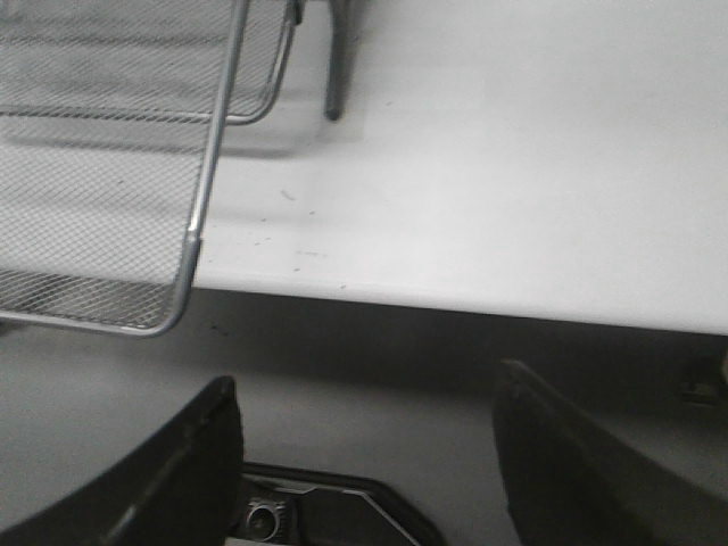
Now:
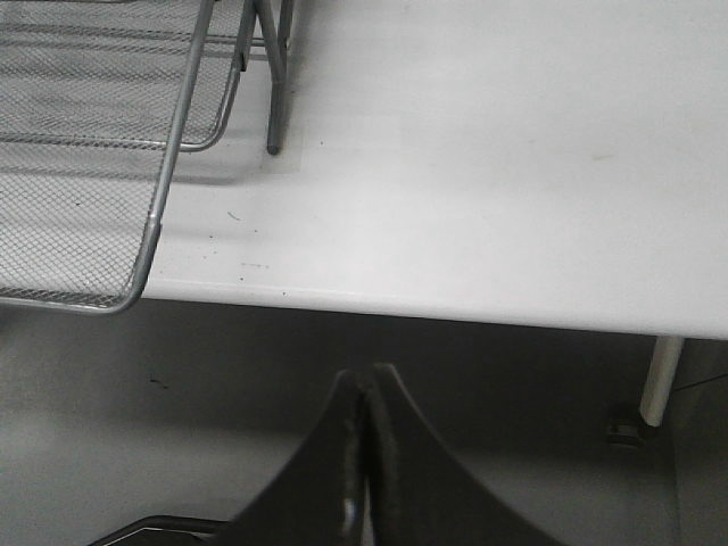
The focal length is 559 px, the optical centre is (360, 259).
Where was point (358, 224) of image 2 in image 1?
[431, 206]
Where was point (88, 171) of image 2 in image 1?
[128, 143]
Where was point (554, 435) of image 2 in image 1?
[624, 391]
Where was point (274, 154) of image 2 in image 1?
[334, 119]
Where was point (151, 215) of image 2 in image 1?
[191, 227]
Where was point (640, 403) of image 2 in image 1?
[723, 363]
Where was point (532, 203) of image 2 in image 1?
[645, 179]
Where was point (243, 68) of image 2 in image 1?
[299, 20]
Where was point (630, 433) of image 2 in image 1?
[708, 392]
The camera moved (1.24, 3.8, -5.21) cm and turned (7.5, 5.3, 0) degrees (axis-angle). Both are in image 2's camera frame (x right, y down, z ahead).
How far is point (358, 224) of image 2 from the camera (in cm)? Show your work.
In image 1: (431, 206)
Lens distortion: small
With the camera's turn undone = (431, 206) rotated by (-7.5, -5.3, 0) degrees = (379, 280)
Parallax in y = 280 − 224 = 56 px
Pixels from centre = 280 − 259 = 21 px
Depth = (focal length × move down − pixels from centre × move ahead) ÷ parallax = (559 × 3.8 − 21 × (-5.21)) ÷ 56 = (2124.2 − (-109.41)) ÷ 56 = 2233.61 ÷ 56 = 39.9 cm
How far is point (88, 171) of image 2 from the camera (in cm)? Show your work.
In image 1: (128, 143)
Lens distortion: small
With the camera's turn undone = (128, 143) rotated by (-7.5, -5.3, 0) degrees = (70, 214)
Parallax in y = 214 − 171 = 43 px
Pixels from centre = 214 − 259 = -45 px
Depth = (focal length × move down − pixels from centre × move ahead) ÷ parallax = (559 × 3.8 − (-45) × (-5.21)) ÷ 43 = (2124.2 − 234.45) ÷ 43 = 1889.75 ÷ 43 = 43.9 cm
